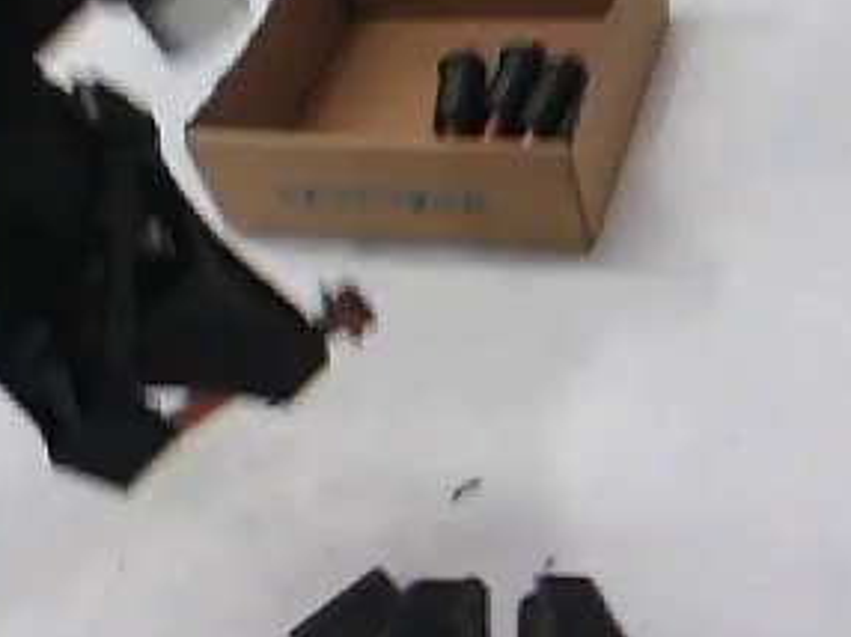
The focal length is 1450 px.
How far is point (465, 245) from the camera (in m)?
0.525
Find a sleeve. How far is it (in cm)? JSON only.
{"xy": [340, 626], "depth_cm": 41.4}
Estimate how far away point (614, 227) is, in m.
0.517
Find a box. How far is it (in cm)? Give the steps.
Position in the image: (313, 189)
Edges: (218, 83), (650, 83)
Apparent size = 650 - 218 = 432 px
True size ≈ 16.4 cm
Distance from the camera = focal length · true size / apparent size = 1450 · 16.4 / 432 = 55.0 cm
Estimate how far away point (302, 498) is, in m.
0.462
